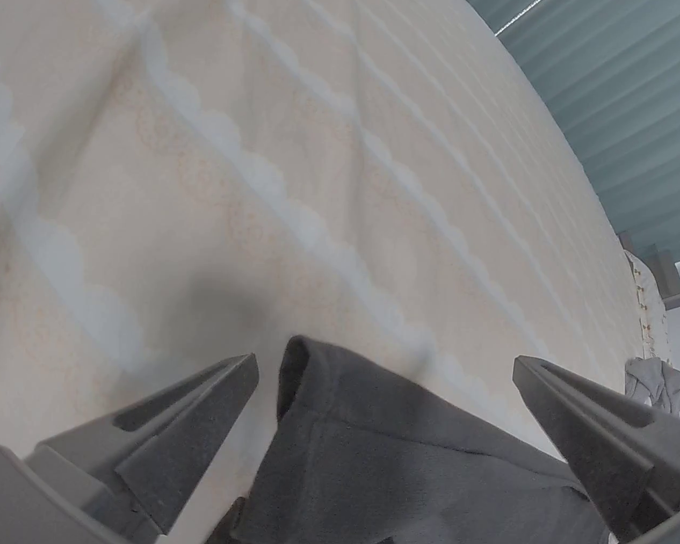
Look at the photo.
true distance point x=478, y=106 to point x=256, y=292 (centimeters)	33.1
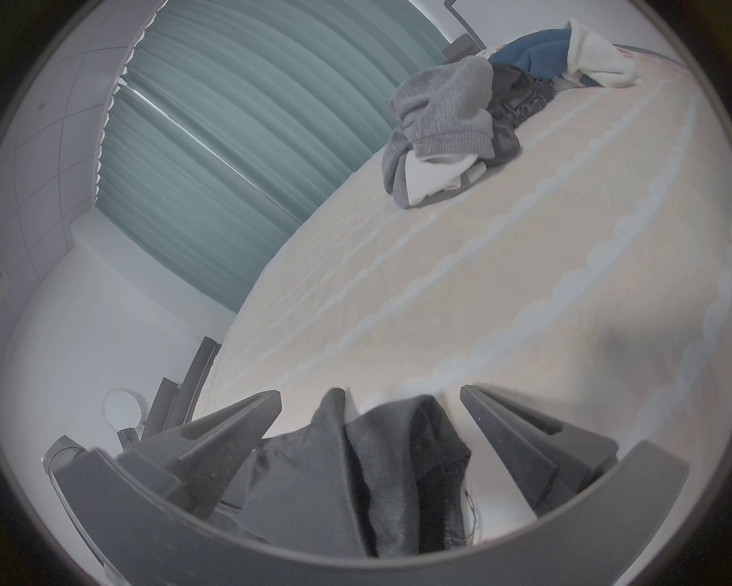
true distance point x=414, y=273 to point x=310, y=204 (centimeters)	143.7
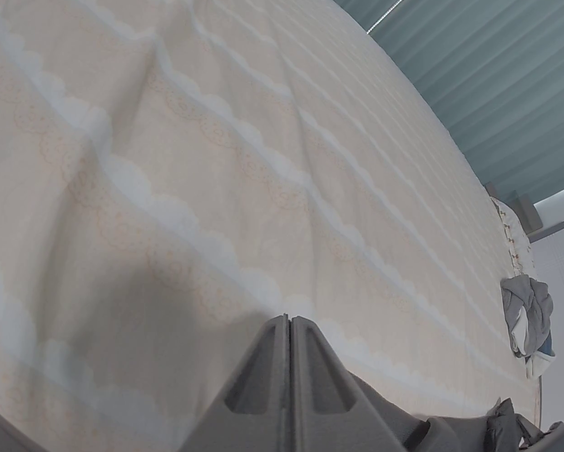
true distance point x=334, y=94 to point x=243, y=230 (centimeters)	22.9
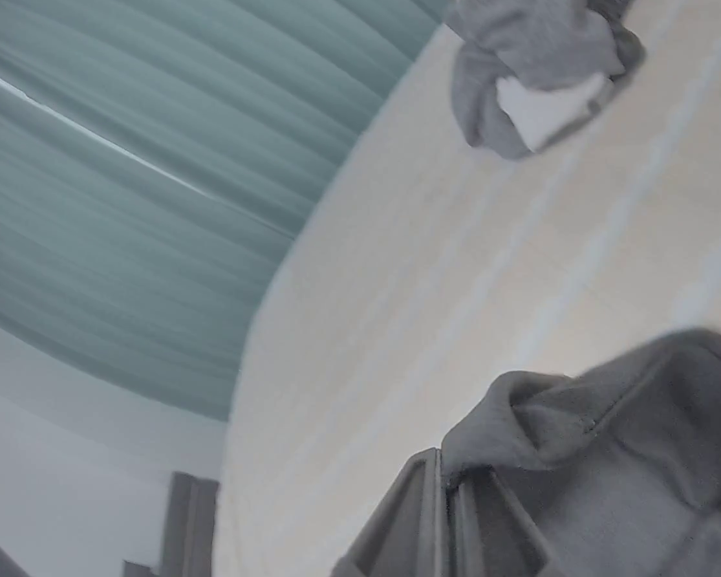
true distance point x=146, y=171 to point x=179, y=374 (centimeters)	128.8
